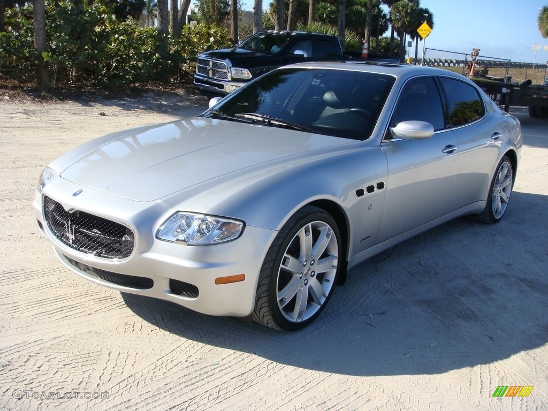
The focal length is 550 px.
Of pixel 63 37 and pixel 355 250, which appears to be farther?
pixel 63 37

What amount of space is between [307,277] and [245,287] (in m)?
0.59

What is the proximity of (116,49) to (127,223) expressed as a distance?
1136 centimetres

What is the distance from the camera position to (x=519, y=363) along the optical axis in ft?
11.0

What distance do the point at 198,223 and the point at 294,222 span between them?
0.59 metres

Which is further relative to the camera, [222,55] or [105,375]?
[222,55]

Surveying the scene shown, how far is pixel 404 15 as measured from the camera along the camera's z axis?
49.1m

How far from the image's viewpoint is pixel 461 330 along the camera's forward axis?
3.68 metres

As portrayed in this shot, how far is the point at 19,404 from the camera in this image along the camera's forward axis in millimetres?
2668

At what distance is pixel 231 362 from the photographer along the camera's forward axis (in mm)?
3148

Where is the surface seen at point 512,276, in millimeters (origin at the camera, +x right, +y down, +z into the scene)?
(1997, 594, 4633)

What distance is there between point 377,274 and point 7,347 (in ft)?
8.92

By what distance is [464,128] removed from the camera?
5082mm

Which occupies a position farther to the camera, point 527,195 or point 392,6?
point 392,6

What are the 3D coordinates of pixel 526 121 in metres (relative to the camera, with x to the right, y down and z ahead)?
(7.34, -2.43, 16.06)

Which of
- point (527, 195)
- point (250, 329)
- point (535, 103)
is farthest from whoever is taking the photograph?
point (535, 103)

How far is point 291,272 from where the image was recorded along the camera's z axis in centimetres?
336

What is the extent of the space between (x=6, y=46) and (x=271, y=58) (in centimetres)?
581

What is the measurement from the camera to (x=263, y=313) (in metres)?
3.25

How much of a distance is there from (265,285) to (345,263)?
866 millimetres

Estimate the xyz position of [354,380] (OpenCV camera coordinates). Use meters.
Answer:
(0.45, 0.97, 3.06)

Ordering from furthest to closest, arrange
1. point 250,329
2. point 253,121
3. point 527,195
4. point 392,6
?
point 392,6, point 527,195, point 253,121, point 250,329

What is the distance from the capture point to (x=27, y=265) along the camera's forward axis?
414cm
